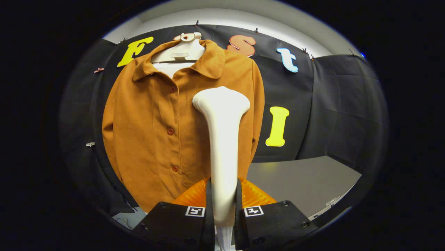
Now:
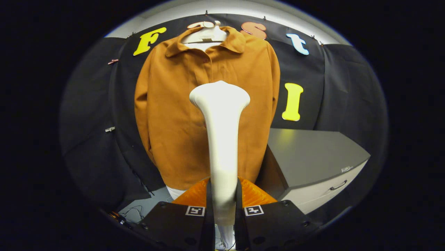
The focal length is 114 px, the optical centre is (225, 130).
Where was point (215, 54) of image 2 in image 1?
[184, 81]
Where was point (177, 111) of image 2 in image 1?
[141, 150]
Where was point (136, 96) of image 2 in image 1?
[103, 125]
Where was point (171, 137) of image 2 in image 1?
[138, 176]
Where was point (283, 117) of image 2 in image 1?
[267, 143]
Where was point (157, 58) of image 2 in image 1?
[125, 80]
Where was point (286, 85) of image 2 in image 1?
[271, 109]
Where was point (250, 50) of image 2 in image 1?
[229, 74]
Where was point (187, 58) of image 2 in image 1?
[152, 84]
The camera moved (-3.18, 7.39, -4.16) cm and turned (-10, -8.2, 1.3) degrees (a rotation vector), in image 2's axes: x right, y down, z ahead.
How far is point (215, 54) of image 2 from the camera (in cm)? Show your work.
In image 1: (184, 81)
Lens distortion: too large to triangulate
Depth: about 22.7 cm
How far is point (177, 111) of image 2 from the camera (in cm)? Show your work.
In image 1: (141, 150)
Lens distortion: too large to triangulate
Depth: about 27.7 cm
